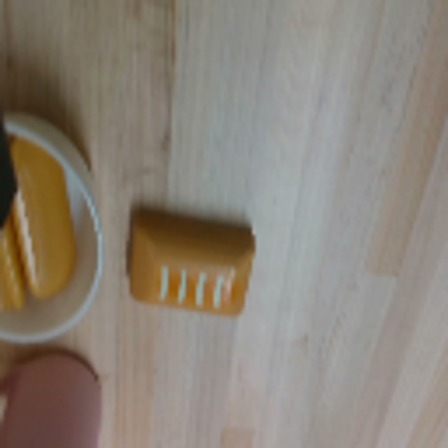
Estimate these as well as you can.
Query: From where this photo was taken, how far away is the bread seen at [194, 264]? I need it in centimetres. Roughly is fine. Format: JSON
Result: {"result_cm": 32}
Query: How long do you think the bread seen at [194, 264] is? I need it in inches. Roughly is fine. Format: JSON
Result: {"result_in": 4}
